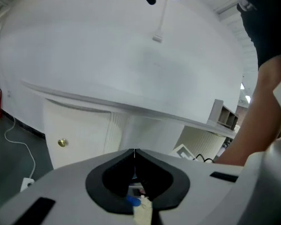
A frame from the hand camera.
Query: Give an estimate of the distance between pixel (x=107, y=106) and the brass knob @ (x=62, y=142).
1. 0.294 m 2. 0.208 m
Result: 2
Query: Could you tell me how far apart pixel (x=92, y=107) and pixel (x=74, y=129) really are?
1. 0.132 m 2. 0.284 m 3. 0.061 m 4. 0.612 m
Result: 1
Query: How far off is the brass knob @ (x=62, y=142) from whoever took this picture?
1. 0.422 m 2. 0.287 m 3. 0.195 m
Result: 3
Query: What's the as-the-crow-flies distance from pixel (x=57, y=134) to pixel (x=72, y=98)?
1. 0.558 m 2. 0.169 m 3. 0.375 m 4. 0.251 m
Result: 2
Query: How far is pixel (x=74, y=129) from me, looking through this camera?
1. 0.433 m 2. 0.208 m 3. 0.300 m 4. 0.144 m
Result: 2
